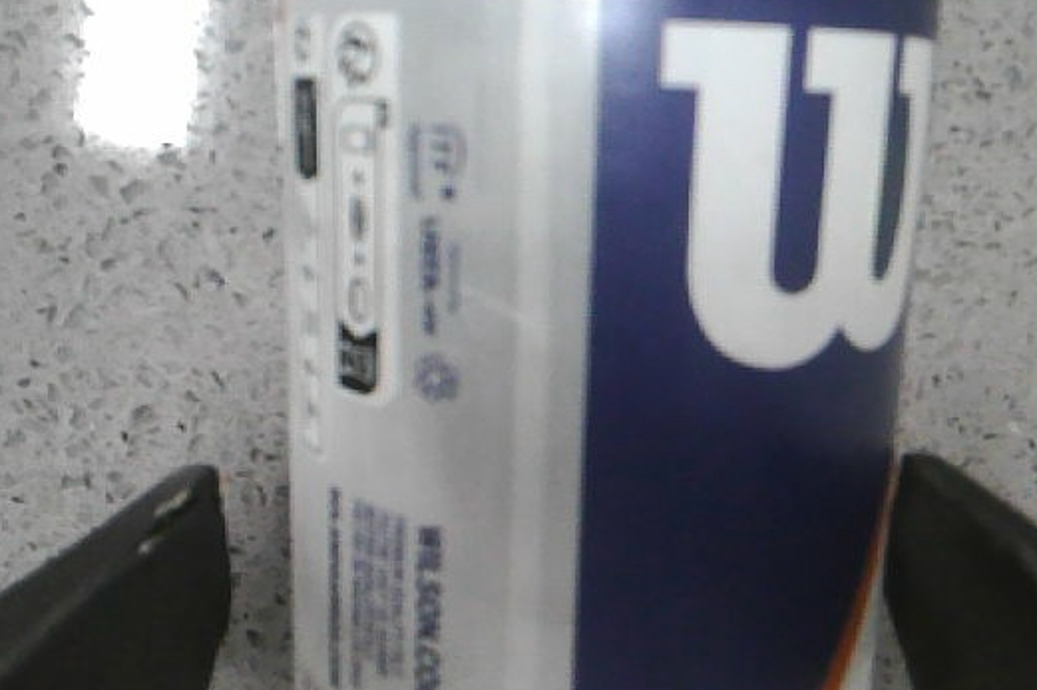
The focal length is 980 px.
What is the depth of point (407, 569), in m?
0.090
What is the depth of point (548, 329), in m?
0.081
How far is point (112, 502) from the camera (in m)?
0.155
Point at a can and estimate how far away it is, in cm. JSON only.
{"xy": [608, 60], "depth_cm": 7.6}
